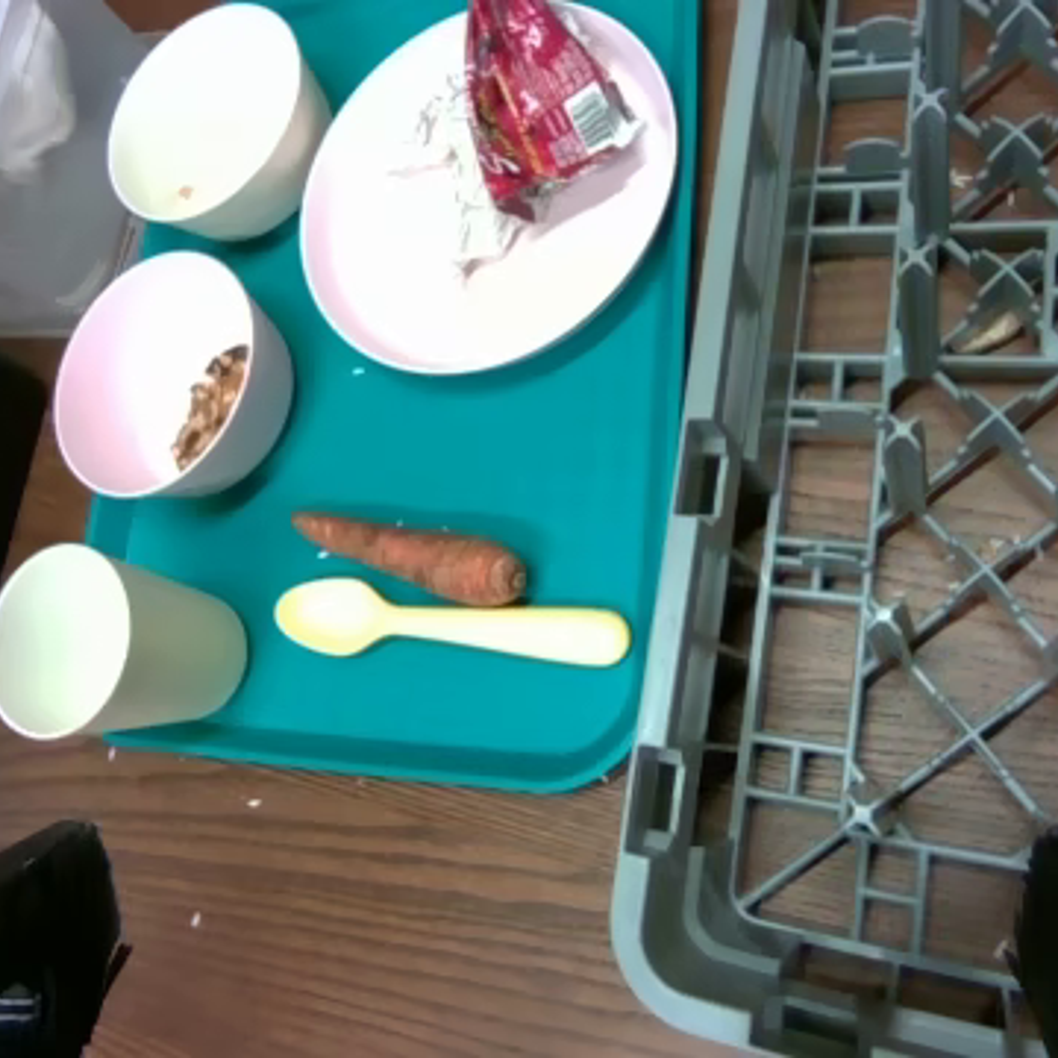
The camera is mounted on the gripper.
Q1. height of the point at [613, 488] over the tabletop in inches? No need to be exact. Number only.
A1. 0

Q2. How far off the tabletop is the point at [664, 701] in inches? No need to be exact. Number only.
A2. 4

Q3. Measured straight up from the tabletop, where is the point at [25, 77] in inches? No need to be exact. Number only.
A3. 4

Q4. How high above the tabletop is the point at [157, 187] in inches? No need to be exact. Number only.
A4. 1

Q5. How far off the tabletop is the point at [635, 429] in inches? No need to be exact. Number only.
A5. 0

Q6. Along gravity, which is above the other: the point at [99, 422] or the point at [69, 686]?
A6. point at [69, 686]

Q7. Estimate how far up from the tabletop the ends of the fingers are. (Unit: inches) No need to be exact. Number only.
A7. 11

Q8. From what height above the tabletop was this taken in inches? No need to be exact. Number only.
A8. 14

